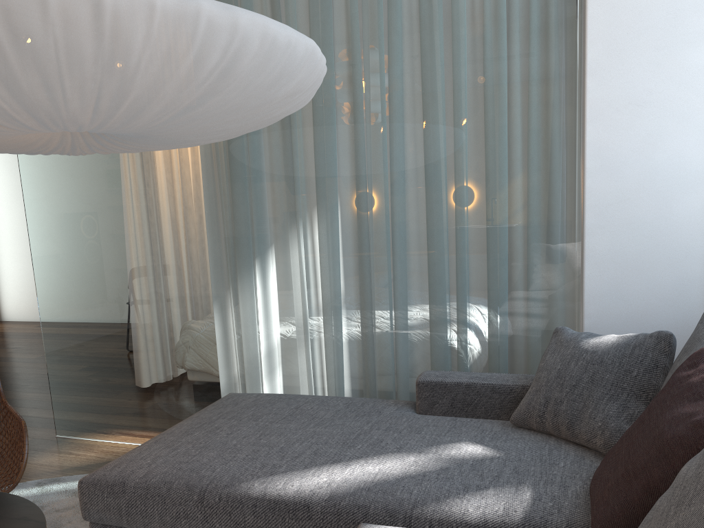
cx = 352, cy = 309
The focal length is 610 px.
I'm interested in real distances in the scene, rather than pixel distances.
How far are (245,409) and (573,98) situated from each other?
1.77 metres

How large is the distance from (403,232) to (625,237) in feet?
2.91

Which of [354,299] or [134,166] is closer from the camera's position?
[354,299]

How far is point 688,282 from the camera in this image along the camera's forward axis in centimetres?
231

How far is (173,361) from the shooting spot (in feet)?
10.4

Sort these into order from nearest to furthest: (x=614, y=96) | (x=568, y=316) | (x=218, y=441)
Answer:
(x=218, y=441) → (x=614, y=96) → (x=568, y=316)

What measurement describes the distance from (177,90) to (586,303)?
1.78 meters

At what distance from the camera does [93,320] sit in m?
3.31

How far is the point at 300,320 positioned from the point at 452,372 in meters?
0.83

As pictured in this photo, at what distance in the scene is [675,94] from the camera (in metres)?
2.22

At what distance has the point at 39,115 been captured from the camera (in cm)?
133

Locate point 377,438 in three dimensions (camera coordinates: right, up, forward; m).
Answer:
(0.09, -0.44, 2.08)

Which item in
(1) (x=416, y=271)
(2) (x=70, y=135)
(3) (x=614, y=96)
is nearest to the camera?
(2) (x=70, y=135)

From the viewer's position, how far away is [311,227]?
110 inches

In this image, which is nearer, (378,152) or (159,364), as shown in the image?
(378,152)

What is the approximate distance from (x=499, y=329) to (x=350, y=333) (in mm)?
672

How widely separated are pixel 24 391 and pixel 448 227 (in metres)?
3.61

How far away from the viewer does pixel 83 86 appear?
1234mm

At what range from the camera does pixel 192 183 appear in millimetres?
2953

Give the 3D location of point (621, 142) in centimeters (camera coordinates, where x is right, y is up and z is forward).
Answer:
(102, 63, 230)

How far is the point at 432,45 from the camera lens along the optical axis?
2.47 metres

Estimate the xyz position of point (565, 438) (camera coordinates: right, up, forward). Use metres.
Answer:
(0.69, -0.42, 1.97)

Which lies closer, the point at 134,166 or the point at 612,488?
the point at 612,488
